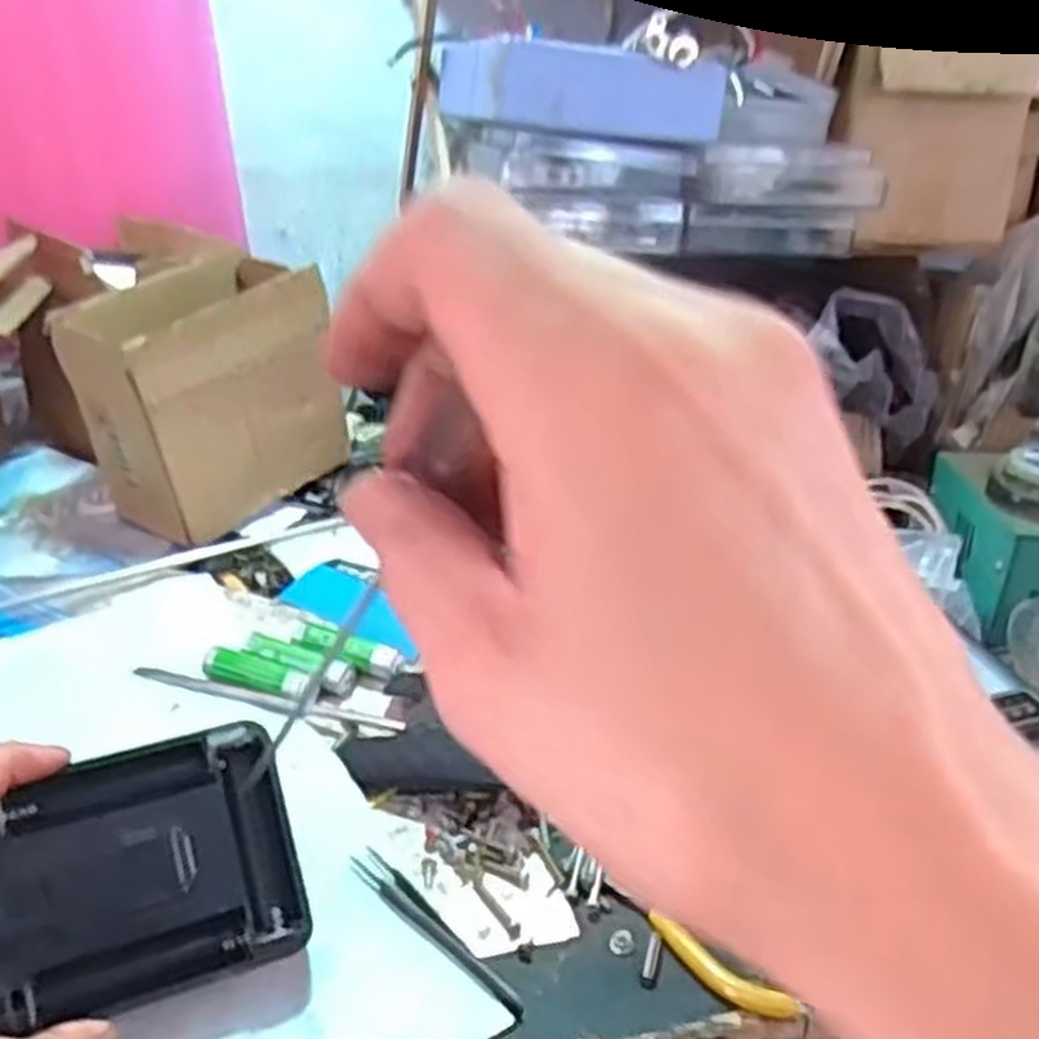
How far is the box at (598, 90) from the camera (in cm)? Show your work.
Opposite edges: (439, 73), (724, 107)
Real span across the view ≈ 16.1 cm
Apparent span = √((724 − 439)² + (107 − 73)²) = 287 px
Focal length ≈ 1030 px
Depth = focal length × real span / apparent span = 1030 × 16.1 / 287 = 57.8 cm
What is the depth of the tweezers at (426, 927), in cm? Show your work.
Opposite edges: (356, 855), (522, 1019)
Real span across the view ≈ 9.2 cm
Apparent span = √((522 − 356)² + (1019 − 855)²) = 233 px
Depth = focal length × real span / apparent span = 1030 × 9.2 / 233 = 40.7 cm
